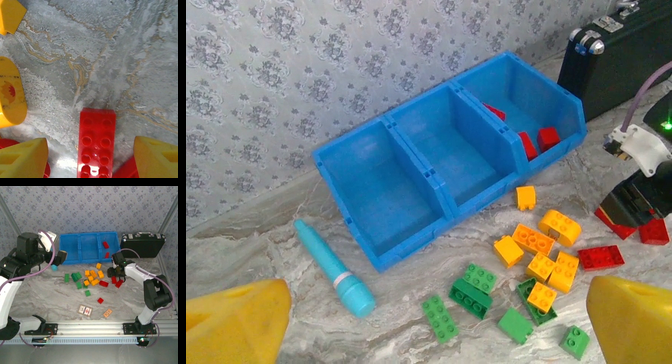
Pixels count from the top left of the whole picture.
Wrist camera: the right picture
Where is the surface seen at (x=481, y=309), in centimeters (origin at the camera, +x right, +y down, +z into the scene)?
(7.5, 19.5, 45.4)

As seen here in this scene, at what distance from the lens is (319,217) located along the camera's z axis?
59.8 centimetres

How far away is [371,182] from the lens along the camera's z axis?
0.622 m

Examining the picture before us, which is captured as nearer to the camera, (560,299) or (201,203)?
(560,299)

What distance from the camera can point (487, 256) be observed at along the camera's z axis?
51.5 cm

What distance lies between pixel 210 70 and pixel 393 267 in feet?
1.396

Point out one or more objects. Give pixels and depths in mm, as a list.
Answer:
- blue tray (425, 175): 486 mm

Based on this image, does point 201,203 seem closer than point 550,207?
No

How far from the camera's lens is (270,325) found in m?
0.084

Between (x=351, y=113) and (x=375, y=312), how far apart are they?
1.299 ft

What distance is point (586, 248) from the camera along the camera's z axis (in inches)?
19.69

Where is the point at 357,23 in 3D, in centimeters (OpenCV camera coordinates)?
(-12.8, -27.2, 50.6)

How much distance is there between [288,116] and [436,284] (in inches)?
16.29

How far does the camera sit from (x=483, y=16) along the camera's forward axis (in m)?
0.617

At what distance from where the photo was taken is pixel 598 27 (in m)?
0.472

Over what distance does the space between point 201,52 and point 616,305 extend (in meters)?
0.566

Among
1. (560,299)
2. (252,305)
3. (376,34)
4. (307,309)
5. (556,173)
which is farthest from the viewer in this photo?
(556,173)

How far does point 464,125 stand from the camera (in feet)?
2.030
